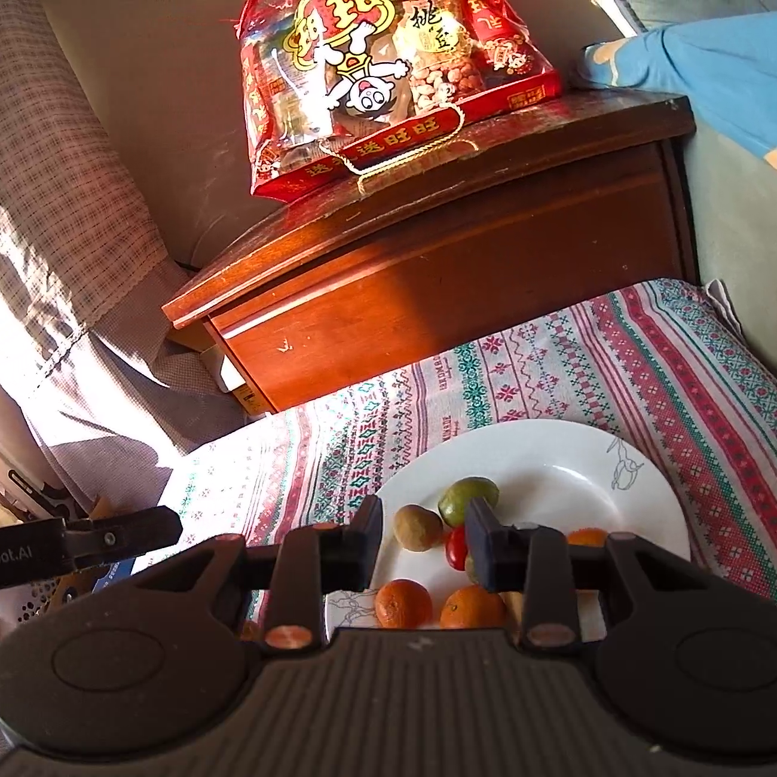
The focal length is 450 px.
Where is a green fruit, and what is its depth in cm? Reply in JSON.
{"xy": [450, 500], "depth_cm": 25.0}
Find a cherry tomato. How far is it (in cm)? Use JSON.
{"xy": [453, 546], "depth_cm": 23.7}
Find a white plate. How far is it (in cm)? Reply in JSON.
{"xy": [566, 476], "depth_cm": 25.3}
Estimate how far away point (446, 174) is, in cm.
28.8
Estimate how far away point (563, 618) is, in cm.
6.1
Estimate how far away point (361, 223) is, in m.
0.32
